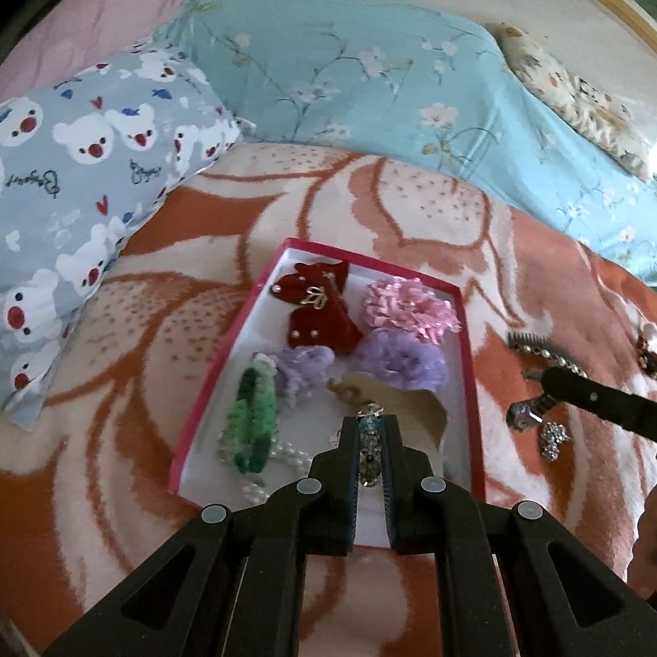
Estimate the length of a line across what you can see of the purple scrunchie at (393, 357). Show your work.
True size ~ 8.3 cm
Edge pixels: (359, 343), (448, 377)
Apparent size = sqrt((448 - 359)**2 + (377 - 343)**2) = 95 px
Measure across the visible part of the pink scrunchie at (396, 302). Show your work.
True size ~ 9.5 cm
Edge pixels: (366, 294), (458, 321)
Apparent size = sqrt((458 - 366)**2 + (321 - 294)**2) = 96 px
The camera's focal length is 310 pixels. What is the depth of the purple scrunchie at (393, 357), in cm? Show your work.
Depth = focal length * true size / apparent size = 310 * 8.3 / 95 = 27.1 cm
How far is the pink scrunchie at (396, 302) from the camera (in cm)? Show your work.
Depth = focal length * true size / apparent size = 310 * 9.5 / 96 = 30.7 cm
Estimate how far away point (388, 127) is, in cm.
43.5
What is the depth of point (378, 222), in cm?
42.7
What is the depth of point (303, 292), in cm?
30.7
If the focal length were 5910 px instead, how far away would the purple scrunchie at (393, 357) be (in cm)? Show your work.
Depth = focal length * true size / apparent size = 5910 * 8.3 / 95 = 516.3 cm
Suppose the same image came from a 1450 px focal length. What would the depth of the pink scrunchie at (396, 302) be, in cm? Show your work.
Depth = focal length * true size / apparent size = 1450 * 9.5 / 96 = 143.5 cm
